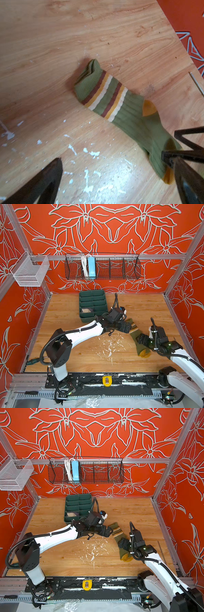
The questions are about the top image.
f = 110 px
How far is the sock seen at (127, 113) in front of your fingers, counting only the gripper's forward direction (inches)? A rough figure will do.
6
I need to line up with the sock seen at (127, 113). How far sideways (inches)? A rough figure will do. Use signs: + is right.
1
